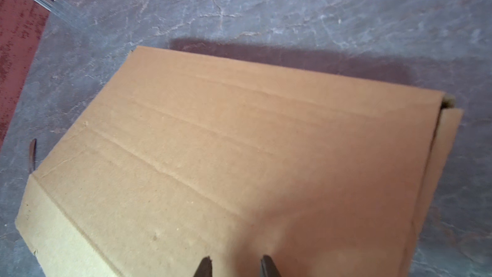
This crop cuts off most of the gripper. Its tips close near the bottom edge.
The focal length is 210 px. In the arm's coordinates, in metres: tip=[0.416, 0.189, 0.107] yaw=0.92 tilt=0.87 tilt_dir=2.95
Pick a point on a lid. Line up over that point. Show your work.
Lid: pixel (229, 163)
Where the gripper would land: (241, 267)
Offset right in the picture ≈ -0.012 m
Offset up in the picture ≈ 0.052 m
Picture right, in the arm's axes = (cos(yaw), sin(yaw)) = (cos(0.92), sin(0.92)) = (0.606, 0.796)
Picture up, in the arm's axes = (-sin(yaw), cos(yaw)) = (-0.796, 0.606)
Move = offset right * picture right + offset up * picture up = -0.012 * (0.606, 0.796) + 0.052 * (-0.796, 0.606) = (-0.049, 0.022) m
Target = tip + move = (0.416, 0.189) + (-0.049, 0.022) = (0.367, 0.211) m
Length of the move = sqrt((-0.049)^2 + 0.022^2) = 0.054 m
Lined up before the move (within 0.02 m)? 0.054 >= 0.02, so no
